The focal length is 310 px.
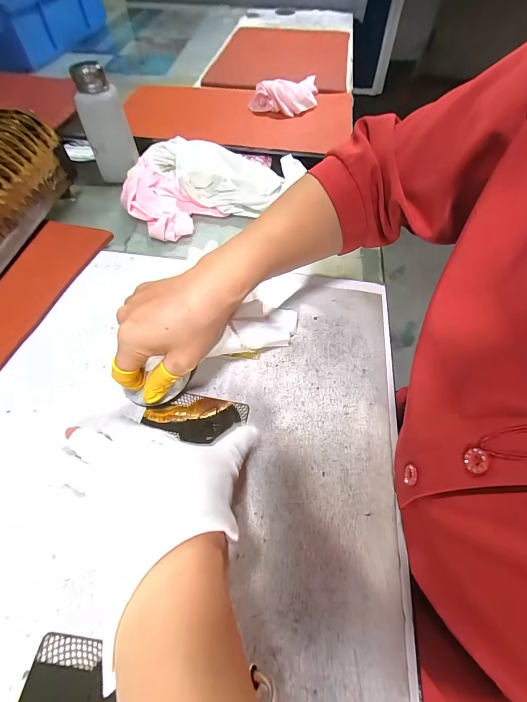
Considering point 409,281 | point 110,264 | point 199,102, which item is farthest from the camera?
point 409,281

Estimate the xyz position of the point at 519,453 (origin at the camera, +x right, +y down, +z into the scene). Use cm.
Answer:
(11.4, 4.6, 13.7)

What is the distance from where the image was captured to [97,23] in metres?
0.85

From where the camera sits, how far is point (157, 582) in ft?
0.38

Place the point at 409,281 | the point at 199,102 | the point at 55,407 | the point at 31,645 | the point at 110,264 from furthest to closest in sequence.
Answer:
the point at 409,281, the point at 199,102, the point at 110,264, the point at 55,407, the point at 31,645

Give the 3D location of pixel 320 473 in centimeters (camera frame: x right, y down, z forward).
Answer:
(4.4, 9.4, 23.3)

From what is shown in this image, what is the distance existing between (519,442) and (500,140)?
169mm

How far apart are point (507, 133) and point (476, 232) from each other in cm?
5.6

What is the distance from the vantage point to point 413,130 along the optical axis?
0.23 metres

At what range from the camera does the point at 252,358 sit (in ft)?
0.95

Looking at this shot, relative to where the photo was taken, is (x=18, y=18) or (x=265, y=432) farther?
(x=18, y=18)

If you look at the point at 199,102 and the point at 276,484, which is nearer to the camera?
the point at 276,484

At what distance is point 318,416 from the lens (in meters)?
0.26

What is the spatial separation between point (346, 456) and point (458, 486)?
0.305 ft

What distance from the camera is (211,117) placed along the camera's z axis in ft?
1.99

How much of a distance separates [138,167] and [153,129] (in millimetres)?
302

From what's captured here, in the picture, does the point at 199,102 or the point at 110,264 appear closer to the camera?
the point at 110,264

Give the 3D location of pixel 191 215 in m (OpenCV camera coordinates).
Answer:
(-0.099, -0.186, 0.424)

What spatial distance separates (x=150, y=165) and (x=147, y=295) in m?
0.32

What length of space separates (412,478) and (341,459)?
0.210ft

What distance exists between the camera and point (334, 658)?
0.17 m

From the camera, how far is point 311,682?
16.9cm

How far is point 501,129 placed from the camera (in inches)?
6.95
